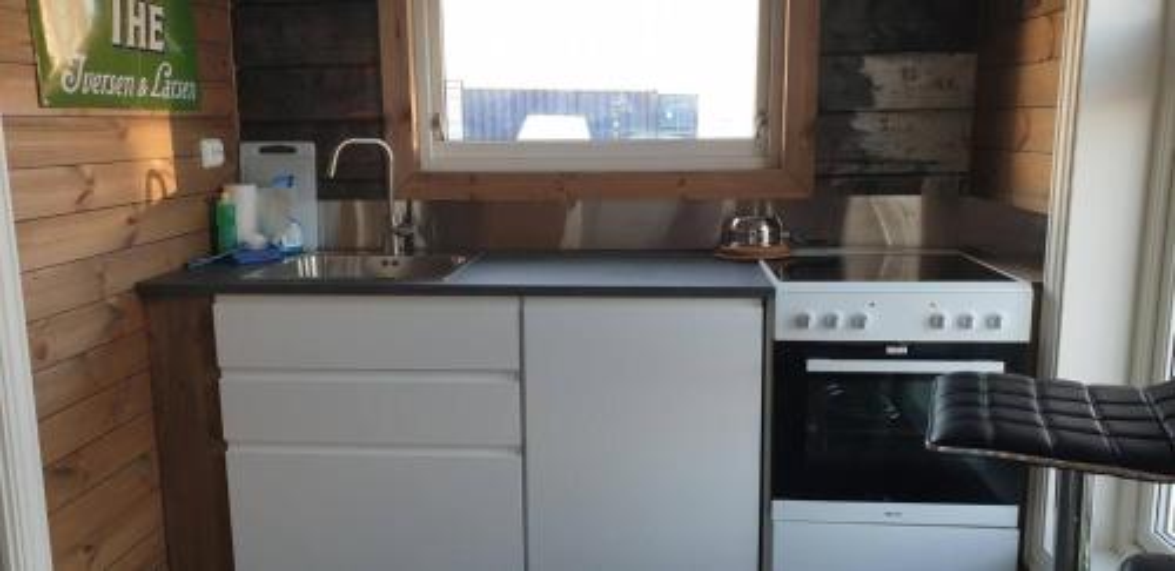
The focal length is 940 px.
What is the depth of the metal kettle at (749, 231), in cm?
254.3
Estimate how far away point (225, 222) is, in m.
2.562
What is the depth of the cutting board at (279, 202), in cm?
272.1
